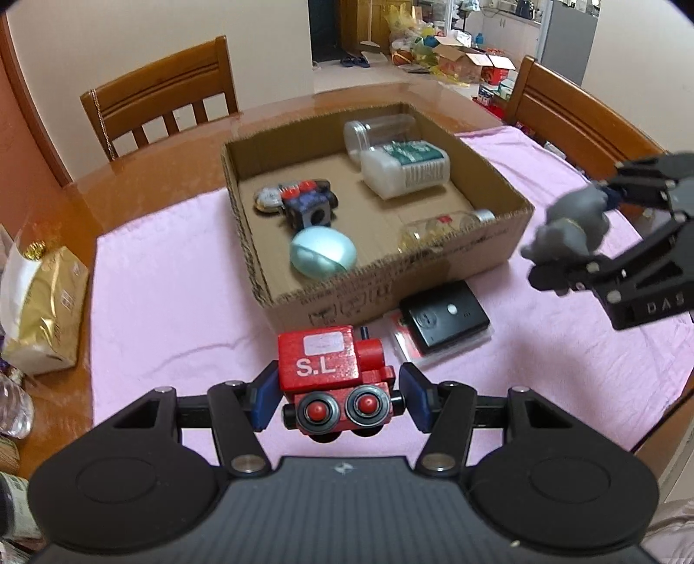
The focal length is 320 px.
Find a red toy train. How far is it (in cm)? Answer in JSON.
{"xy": [336, 380], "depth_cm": 12.8}
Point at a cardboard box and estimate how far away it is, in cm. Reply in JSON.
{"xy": [307, 147], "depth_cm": 38.1}
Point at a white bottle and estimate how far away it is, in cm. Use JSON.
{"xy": [394, 169], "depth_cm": 30.3}
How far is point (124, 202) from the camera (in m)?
0.39
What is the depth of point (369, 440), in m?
0.22
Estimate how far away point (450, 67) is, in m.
2.44
